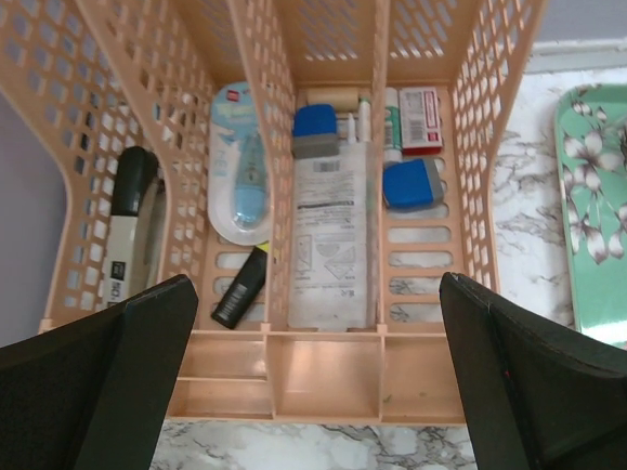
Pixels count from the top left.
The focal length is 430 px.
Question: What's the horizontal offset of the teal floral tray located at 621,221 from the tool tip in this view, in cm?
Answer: Approximately 26.9 cm right.

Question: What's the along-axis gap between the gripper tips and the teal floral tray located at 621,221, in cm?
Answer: The teal floral tray located at 621,221 is 17.0 cm ahead.

